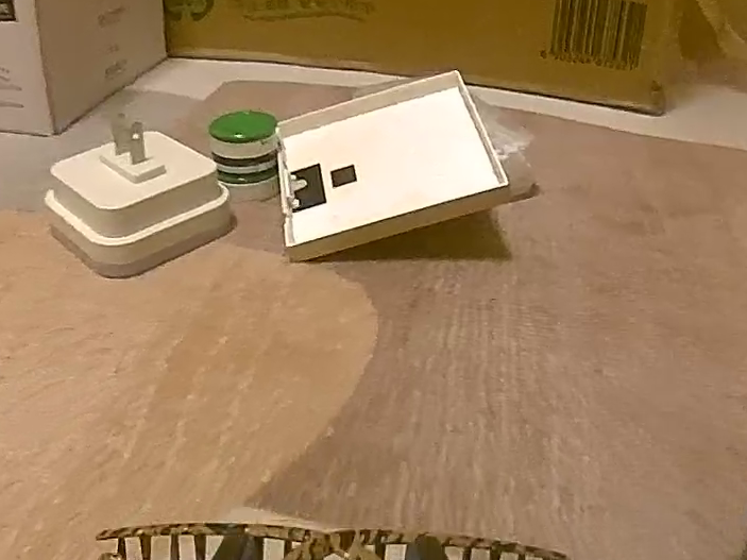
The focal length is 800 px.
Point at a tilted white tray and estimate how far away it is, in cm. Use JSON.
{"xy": [393, 165], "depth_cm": 31.7}
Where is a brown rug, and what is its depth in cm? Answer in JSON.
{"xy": [569, 346], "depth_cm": 27.1}
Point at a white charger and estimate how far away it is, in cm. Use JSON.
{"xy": [137, 203], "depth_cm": 28.5}
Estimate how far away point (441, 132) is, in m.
0.317
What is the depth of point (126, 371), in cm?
25.3
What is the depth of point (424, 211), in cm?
29.0
